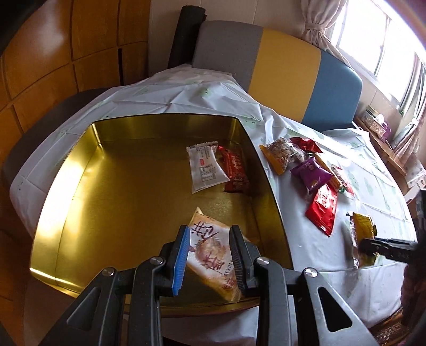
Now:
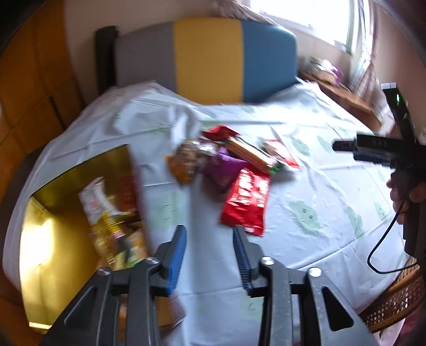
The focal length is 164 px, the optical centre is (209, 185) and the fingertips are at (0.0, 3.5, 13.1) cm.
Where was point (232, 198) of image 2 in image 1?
[317, 199]
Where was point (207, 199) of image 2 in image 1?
[295, 193]
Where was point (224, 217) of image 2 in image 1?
[308, 212]
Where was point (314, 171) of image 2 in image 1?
[360, 203]
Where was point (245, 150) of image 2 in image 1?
[326, 166]
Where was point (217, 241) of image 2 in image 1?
[302, 230]
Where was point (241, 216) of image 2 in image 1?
[320, 215]
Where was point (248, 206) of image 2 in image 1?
[326, 210]
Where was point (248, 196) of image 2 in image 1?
[326, 203]
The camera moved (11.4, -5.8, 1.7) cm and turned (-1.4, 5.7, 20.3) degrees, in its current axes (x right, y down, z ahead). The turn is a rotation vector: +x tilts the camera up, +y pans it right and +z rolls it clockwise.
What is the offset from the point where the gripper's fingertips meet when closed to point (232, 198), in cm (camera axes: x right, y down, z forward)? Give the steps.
Same point in image 1: (317, 199)
Lens distortion: too large to triangulate
Depth by eye: about 21.7 cm
Right of the camera = (x - centre x) * depth / focal length = (232 - 209) * 21.7 / 164 = 3.0 cm
Down from the camera = (y - centre y) * depth / focal length = (198 - 185) * 21.7 / 164 = 1.7 cm
Offset = (right, down, depth) - fingertips = (3.0, 1.7, 21.7) - (0.0, 3.5, 13.1) = (3.0, -1.8, 8.6) cm
Is that point where the fingertips would close? no
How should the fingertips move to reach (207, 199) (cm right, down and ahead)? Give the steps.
Same point in image 1: (295, 193)
Lens distortion: too large to triangulate
Depth by eye: about 23.7 cm
Right of the camera = (x - centre x) * depth / focal length = (207 - 209) * 23.7 / 164 = -0.3 cm
Down from the camera = (y - centre y) * depth / focal length = (199 - 185) * 23.7 / 164 = 2.0 cm
Offset = (right, down, depth) - fingertips = (-0.3, 2.0, 23.7) - (0.0, 3.5, 13.1) = (-0.3, -1.5, 10.6) cm
Is that point where the fingertips would close? no
